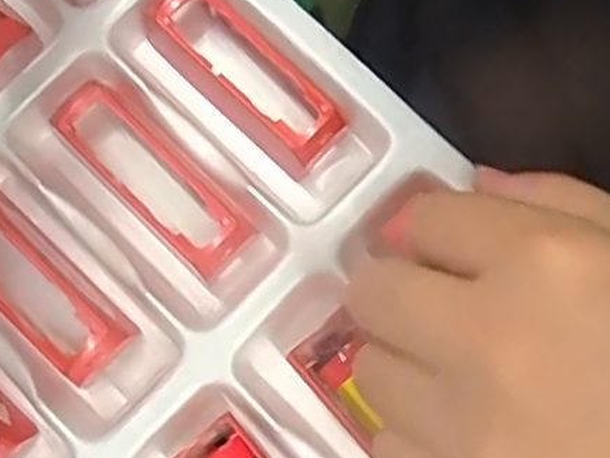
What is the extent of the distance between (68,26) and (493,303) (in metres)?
0.178

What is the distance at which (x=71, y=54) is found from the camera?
27.9 cm

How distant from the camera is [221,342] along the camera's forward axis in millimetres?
264

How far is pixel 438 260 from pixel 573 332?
3.9 centimetres

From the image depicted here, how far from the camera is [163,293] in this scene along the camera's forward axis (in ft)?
0.944

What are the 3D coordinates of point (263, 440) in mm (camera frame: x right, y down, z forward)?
(-14, 70, 269)

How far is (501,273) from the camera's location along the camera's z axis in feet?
0.624

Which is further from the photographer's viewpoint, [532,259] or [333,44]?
[333,44]

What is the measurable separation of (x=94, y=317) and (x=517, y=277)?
0.462ft

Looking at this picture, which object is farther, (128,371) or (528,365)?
(128,371)

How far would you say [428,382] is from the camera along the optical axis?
198 mm

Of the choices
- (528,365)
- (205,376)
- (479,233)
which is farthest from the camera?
(205,376)

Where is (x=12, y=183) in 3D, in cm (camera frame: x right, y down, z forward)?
(-10.6, -1.7, 29.0)

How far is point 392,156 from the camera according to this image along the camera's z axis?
278 mm

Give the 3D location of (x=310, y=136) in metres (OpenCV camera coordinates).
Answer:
(0.002, -0.031, 0.267)

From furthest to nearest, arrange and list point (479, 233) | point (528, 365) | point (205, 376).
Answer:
point (205, 376)
point (479, 233)
point (528, 365)

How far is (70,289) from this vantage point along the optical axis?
0.265 metres

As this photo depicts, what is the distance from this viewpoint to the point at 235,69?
0.294 meters

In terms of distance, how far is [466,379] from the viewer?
19.0cm

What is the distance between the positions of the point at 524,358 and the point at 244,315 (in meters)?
0.109

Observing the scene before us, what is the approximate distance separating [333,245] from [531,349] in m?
0.100

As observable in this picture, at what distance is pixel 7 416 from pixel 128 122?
4.23 inches

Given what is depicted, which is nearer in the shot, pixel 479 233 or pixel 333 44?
pixel 479 233
